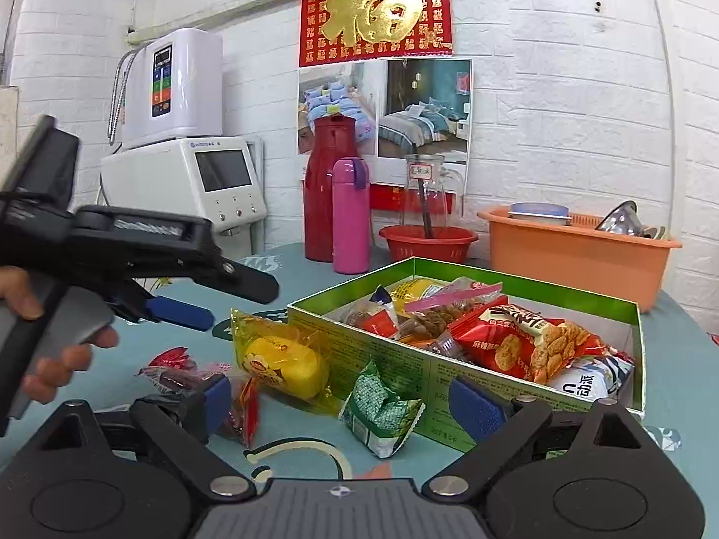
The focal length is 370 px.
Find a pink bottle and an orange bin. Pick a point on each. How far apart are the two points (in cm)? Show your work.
Pink bottle: at (352, 186), depth ~ 59.0 cm
Orange bin: at (580, 256), depth ~ 41.5 cm
Gap across the image ~ 32.0 cm
Depth gap = 59.0 - 41.5 = 17.5 cm
Total distance = sqrt(gap across the image**2 + depth gap**2) = sqrt(32.0**2 + 17.5**2) = 36.5 cm
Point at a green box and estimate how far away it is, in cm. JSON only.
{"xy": [608, 317], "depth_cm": 30.4}
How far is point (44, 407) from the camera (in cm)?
25.1
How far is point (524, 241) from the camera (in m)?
0.46
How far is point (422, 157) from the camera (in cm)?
64.8
